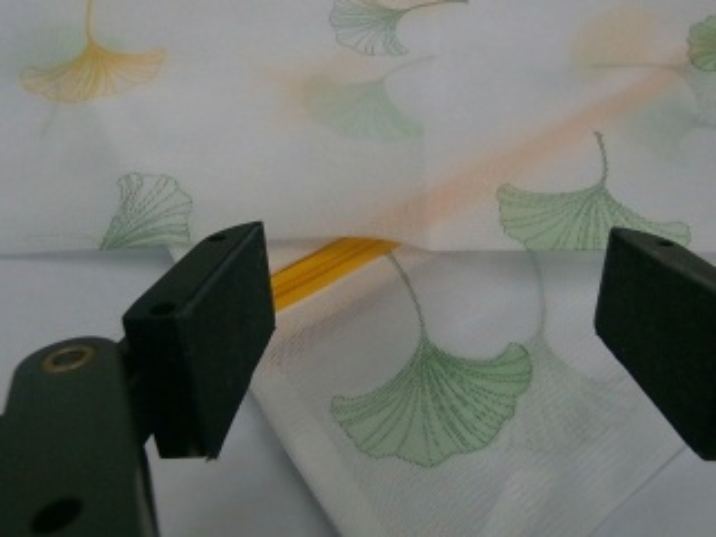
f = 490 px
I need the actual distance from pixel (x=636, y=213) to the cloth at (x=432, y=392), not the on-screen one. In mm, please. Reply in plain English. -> As the crow flies, pixel (x=636, y=213) to the cloth at (x=432, y=392) is 92 millimetres.
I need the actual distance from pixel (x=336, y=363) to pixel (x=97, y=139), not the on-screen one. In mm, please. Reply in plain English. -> As the crow flies, pixel (x=336, y=363) to pixel (x=97, y=139) is 130 millimetres.
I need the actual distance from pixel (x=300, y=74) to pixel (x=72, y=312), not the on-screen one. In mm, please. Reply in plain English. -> As the crow flies, pixel (x=300, y=74) to pixel (x=72, y=312) is 122 millimetres.
